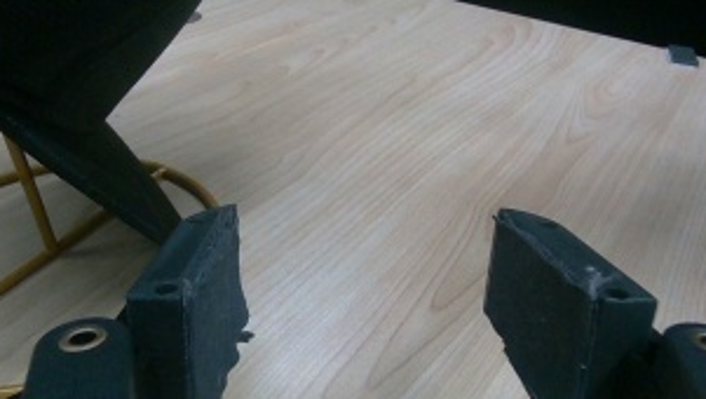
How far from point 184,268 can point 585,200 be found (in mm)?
267

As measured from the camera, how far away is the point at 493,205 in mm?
285

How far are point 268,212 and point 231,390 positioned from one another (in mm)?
107

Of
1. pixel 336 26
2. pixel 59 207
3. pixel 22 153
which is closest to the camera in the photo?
pixel 22 153

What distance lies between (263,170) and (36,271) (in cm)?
13.0

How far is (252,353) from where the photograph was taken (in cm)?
19.3

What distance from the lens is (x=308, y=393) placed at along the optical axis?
18.1cm

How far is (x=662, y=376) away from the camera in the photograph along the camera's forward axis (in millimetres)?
69

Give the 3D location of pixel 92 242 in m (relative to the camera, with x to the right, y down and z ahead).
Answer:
(-0.126, 0.021, 0.237)

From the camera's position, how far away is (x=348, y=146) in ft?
1.068

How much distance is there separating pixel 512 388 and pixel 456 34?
0.400 m

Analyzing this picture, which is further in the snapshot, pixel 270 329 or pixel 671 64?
pixel 671 64

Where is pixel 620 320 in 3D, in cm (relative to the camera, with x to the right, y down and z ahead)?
(3.8, 1.7, 7.3)

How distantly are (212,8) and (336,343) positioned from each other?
0.458 meters

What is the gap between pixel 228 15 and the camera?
20.89 inches

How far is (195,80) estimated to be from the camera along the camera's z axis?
394 millimetres

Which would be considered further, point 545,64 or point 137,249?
point 545,64

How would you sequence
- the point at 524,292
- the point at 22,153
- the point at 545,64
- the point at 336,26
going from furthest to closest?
the point at 336,26, the point at 545,64, the point at 22,153, the point at 524,292

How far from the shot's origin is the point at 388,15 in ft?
1.819

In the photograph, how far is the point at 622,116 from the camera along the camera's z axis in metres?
0.385

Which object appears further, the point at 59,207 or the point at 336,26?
the point at 336,26

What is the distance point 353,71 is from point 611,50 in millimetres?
253

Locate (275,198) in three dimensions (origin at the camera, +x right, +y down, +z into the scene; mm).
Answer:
(-43, 0, 277)
